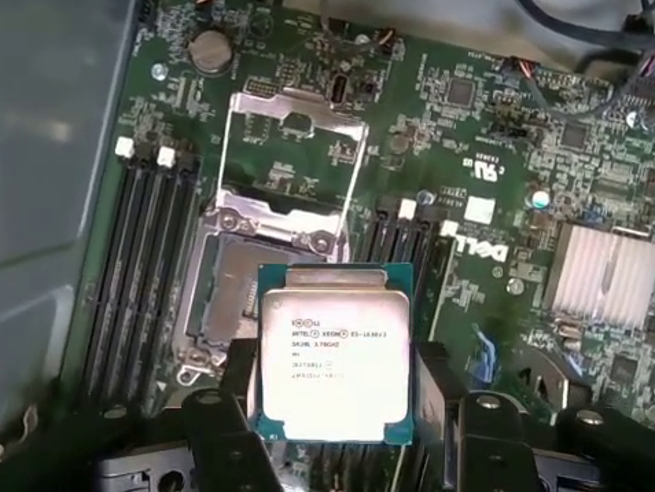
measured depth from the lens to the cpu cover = 26.5 cm.
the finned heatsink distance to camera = 25.2 cm.
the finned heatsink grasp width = 4.5 cm.
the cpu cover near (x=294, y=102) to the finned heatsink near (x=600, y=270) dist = 16.5 cm.
